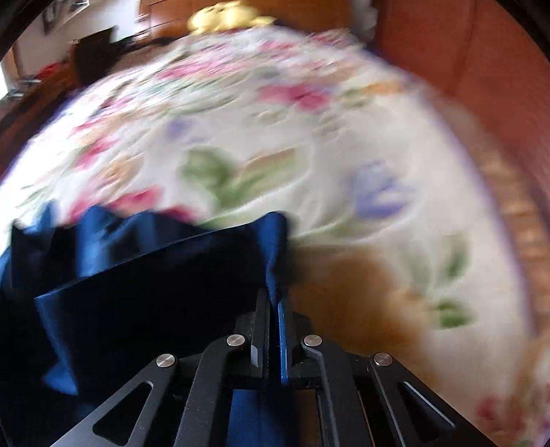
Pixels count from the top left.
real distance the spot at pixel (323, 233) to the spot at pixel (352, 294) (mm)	54
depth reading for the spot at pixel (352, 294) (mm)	154
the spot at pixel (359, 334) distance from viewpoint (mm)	137
